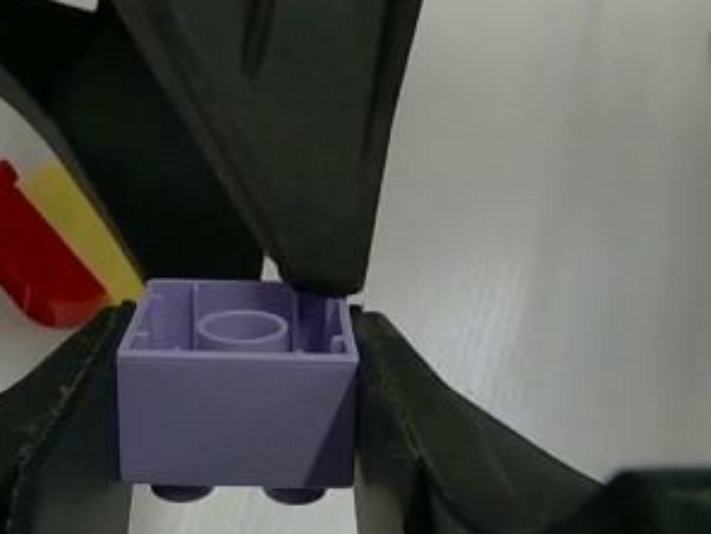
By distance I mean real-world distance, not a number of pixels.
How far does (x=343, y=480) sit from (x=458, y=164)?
0.966 feet

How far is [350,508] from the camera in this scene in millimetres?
339

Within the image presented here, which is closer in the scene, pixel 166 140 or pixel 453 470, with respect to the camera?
pixel 453 470

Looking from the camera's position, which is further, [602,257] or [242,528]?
[602,257]

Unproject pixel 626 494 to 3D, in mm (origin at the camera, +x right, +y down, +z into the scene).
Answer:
(11, 9, 39)

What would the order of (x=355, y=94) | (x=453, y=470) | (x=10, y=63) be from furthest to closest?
1. (x=10, y=63)
2. (x=355, y=94)
3. (x=453, y=470)

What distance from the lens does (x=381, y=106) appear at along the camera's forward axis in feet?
0.476

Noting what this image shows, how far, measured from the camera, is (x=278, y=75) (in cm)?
14.2

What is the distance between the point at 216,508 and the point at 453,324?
4.69 inches

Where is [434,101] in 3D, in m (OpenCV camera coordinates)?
(0.034, -0.073, 0.413)

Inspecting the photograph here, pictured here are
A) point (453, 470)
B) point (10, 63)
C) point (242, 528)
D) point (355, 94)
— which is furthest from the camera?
point (242, 528)

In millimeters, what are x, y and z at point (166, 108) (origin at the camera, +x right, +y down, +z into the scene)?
(-43, -36, 211)

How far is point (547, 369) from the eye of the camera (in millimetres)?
386

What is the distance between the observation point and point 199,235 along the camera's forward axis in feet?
0.675

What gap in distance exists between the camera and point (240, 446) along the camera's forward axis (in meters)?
0.122

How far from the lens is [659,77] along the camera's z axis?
464mm

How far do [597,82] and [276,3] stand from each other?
33.3cm

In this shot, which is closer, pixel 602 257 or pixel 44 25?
pixel 44 25

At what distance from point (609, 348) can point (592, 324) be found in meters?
0.012

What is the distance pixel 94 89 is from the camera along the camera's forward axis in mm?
208

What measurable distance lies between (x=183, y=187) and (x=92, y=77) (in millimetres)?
33

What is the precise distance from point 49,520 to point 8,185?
238mm

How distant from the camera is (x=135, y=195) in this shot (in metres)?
0.204
